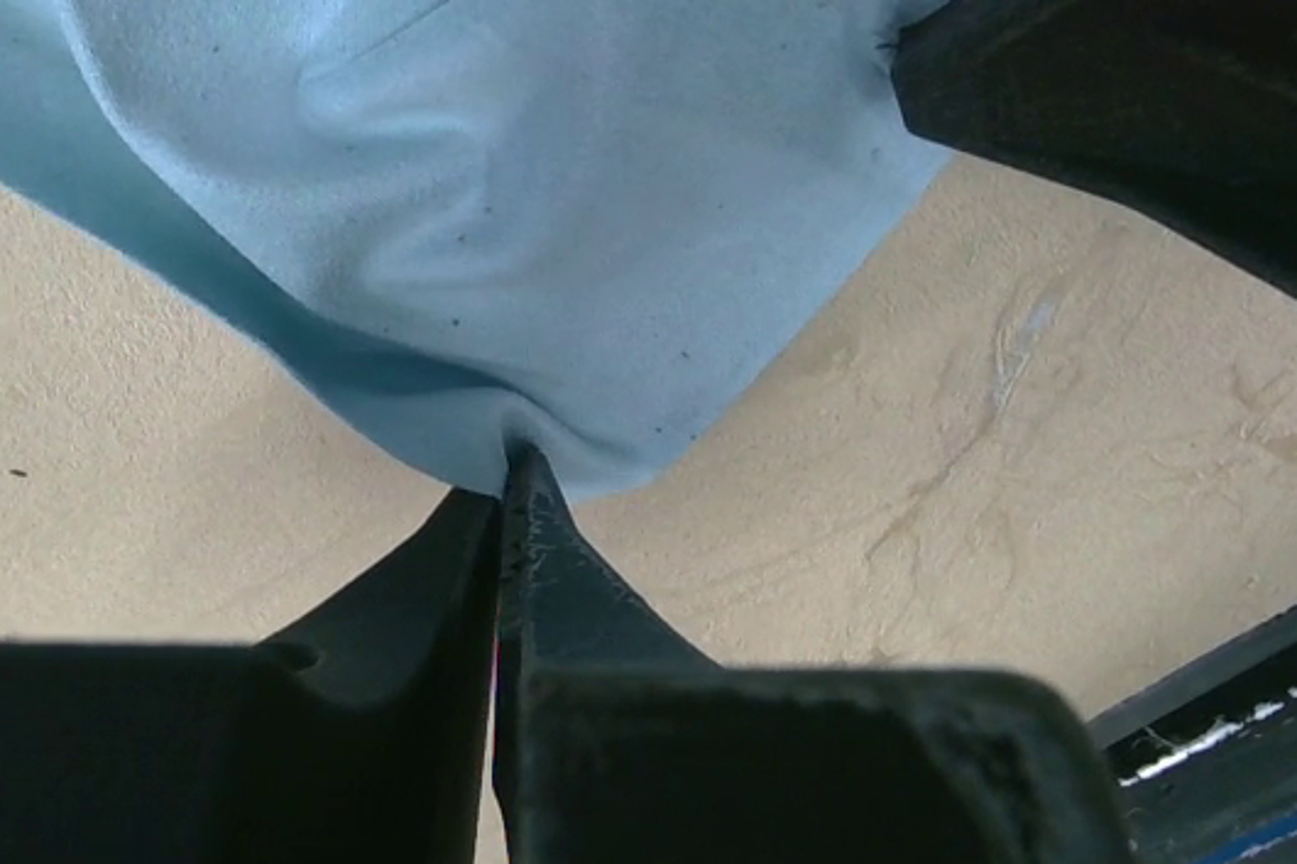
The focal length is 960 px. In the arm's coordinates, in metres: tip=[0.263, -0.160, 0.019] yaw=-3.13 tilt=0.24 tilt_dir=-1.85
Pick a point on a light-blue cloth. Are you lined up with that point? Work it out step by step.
Light-blue cloth: pixel (456, 45)
Going straight down, the gripper lands at: (508, 446)
Error right in the picture ≈ -0.004 m
Error up in the picture ≈ 0.068 m
Picture right, in the arm's axes = (cos(yaw), sin(yaw)) = (cos(-3.13), sin(-3.13)) = (-1.000, -0.012)
Picture up, in the arm's axes = (-sin(yaw), cos(yaw)) = (0.012, -1.000)
Move = error right × picture right + error up × picture up = -0.004 × (-1.000, -0.012) + 0.068 × (0.012, -1.000) = (0.005, -0.068) m
Target = tip + move = (0.263, -0.160) + (0.005, -0.068) = (0.268, -0.228) m
Distance to move = √(0.005² + (-0.068)²) = 0.068 m
Lined up (within 0.02 m)? 0.068 ≥ 0.02, so no
